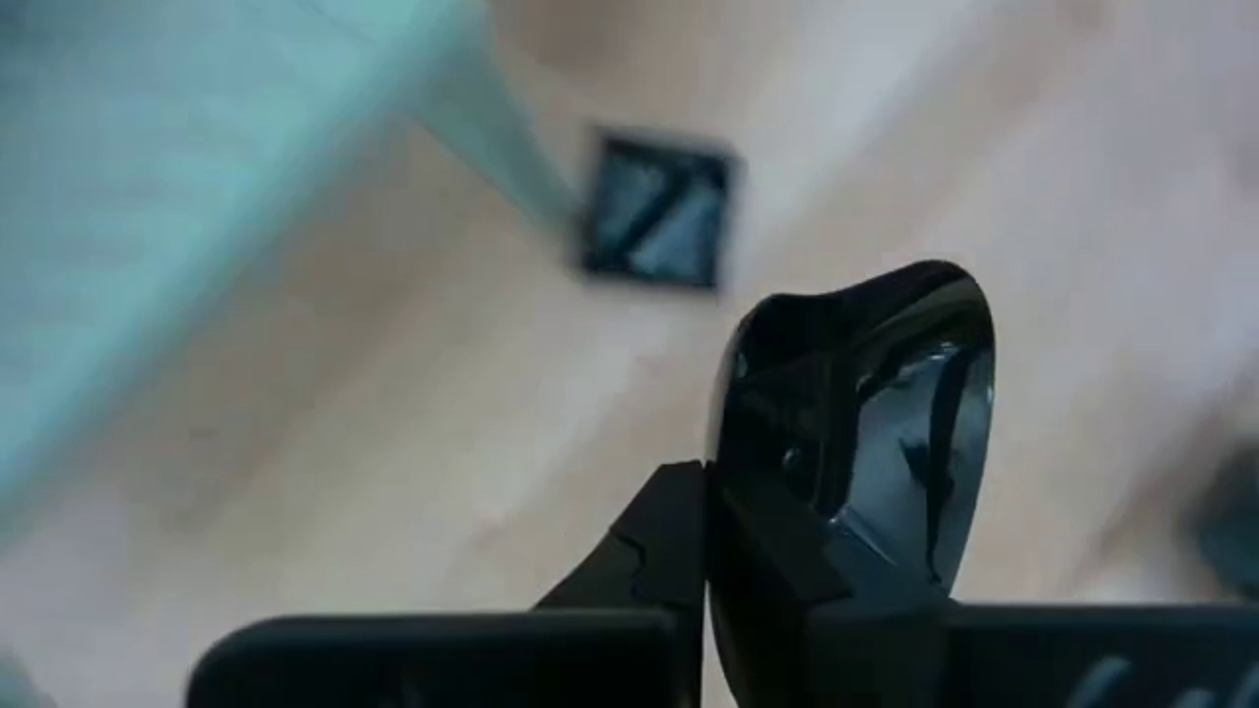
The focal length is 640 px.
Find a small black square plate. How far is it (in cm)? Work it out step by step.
Pixel: (658, 213)
Opposite edges: (645, 279), (667, 141)
Apparent span = sqrt((667 - 645)**2 + (279 - 141)**2) = 140 px
True span ~ 5.8 cm
Distance = focal length * true span / apparent span = 640 * 5.8 / 140 = 26.5 cm
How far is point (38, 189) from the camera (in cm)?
27.5
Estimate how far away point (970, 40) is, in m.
0.267
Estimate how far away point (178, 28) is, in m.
0.277
